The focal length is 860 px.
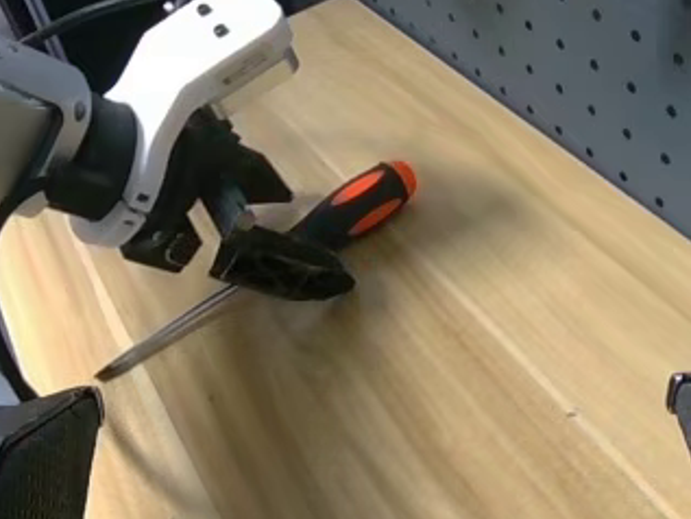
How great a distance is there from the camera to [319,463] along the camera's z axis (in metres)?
0.33

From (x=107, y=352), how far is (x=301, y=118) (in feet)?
0.59

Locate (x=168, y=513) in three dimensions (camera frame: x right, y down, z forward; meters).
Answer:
(-0.069, 0.100, 0.327)

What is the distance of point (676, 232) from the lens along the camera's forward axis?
0.39 metres

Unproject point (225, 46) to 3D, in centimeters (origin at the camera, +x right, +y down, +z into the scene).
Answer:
(-4.5, -7.9, 32.9)

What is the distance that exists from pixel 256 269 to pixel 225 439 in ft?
0.23

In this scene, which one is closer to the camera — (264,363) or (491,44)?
(264,363)

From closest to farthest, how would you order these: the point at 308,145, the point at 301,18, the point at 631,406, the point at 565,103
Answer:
the point at 631,406 → the point at 565,103 → the point at 308,145 → the point at 301,18

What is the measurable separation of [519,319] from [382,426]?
0.251ft

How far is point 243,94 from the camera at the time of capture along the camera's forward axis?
34.5cm

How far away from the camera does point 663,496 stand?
299mm

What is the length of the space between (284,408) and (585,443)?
12.0 centimetres

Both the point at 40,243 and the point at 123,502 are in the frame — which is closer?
the point at 123,502

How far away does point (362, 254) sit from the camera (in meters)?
0.41

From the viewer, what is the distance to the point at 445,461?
1.059 ft

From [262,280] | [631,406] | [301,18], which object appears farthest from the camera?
[301,18]

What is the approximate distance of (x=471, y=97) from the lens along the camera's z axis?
48.3 centimetres

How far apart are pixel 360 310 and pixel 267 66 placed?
0.11 m

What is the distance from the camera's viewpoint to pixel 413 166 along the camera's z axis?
44.9 cm

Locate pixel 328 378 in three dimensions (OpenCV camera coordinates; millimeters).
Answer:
(-7, 51, 362)

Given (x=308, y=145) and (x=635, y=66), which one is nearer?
(x=635, y=66)

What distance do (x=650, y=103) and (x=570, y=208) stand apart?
0.205 feet

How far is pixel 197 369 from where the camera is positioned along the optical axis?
378 millimetres
